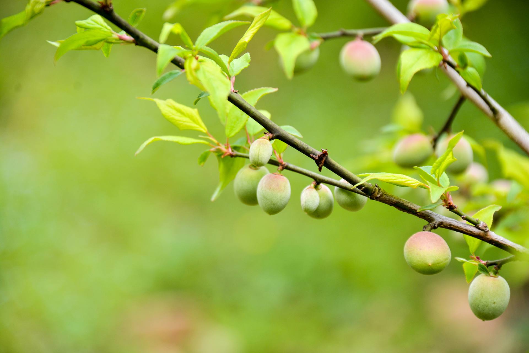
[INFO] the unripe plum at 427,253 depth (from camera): 0.278 m
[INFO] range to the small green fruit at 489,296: 0.286 m
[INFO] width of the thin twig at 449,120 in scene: 0.004 m
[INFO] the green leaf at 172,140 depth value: 0.290 m
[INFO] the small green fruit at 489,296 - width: 0.019 m
